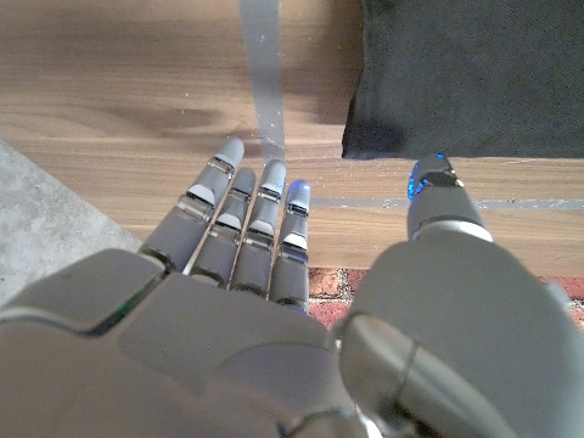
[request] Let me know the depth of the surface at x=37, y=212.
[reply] 23.6 cm
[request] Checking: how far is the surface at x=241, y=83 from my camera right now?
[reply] 16.0 cm
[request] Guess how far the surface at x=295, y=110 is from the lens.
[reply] 17.8 cm
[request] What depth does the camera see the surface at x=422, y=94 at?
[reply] 13.7 cm
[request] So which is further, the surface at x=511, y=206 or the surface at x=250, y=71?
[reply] the surface at x=511, y=206
